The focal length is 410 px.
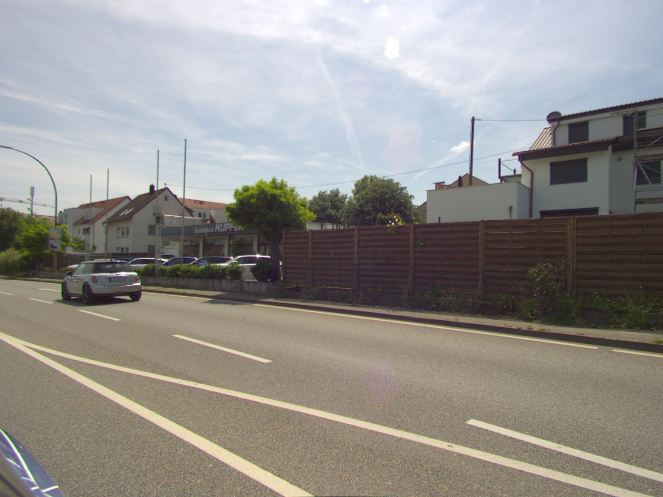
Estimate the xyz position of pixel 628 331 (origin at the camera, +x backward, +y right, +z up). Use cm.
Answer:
(-677, 497, -136)

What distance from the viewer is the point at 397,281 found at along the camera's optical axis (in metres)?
11.0

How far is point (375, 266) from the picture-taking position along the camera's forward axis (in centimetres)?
1152

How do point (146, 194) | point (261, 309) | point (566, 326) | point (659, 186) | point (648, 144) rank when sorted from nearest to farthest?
point (566, 326)
point (261, 309)
point (659, 186)
point (648, 144)
point (146, 194)

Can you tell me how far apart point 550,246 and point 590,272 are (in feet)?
2.89

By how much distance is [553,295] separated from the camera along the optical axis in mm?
8339

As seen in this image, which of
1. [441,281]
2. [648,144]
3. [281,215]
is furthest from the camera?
[648,144]

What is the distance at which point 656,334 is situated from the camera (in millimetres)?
6528

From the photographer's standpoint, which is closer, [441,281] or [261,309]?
[441,281]

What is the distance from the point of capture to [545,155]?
21.0 metres

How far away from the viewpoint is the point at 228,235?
3387 cm

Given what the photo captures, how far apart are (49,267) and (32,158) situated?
9.65m

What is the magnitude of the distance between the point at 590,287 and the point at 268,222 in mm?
10573

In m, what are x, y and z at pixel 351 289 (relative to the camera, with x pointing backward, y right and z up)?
(-12.08, 0.58, -1.17)

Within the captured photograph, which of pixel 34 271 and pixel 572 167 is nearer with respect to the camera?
pixel 572 167

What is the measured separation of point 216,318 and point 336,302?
11.4 ft

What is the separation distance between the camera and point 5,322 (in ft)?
33.7

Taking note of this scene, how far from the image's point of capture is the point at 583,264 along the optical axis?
8.15 metres

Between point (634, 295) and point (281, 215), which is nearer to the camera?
point (634, 295)

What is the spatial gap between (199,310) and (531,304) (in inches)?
337

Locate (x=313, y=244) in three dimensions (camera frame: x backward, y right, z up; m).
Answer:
(-13.21, -0.56, 0.14)

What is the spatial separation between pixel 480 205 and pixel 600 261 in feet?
45.5

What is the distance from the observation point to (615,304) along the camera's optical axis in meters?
7.73
